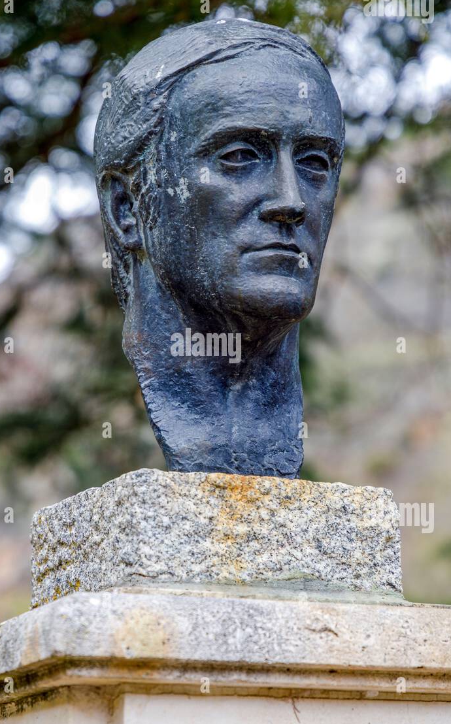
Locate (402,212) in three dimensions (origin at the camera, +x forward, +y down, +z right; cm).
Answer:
(691, -82, 97)

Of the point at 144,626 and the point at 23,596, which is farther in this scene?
the point at 23,596

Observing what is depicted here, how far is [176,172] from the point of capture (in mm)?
3248

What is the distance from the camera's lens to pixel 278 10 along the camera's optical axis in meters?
5.36

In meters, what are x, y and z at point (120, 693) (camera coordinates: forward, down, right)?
(2.77, 0.73, -0.23)

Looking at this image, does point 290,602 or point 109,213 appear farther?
point 109,213

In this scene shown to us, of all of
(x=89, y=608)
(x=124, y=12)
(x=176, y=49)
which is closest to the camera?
(x=89, y=608)

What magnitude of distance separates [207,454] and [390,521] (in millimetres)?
502

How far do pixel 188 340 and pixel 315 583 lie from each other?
743 mm

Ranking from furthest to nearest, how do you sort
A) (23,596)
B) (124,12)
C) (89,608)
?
(23,596), (124,12), (89,608)

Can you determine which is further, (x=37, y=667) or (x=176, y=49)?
(x=176, y=49)

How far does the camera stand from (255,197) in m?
3.17

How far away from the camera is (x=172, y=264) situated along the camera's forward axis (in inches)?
129

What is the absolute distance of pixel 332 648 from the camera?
2.83 meters

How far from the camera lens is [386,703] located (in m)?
3.00

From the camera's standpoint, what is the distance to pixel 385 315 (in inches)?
293

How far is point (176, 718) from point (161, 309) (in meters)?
1.11

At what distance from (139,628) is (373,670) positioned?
576mm

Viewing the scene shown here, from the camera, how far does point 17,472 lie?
6.86 m

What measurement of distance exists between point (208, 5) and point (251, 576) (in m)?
3.08

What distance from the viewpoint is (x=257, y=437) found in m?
3.35

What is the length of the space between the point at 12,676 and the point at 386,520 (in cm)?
102

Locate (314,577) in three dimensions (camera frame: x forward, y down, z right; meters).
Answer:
(3.06, 0.52, 0.22)
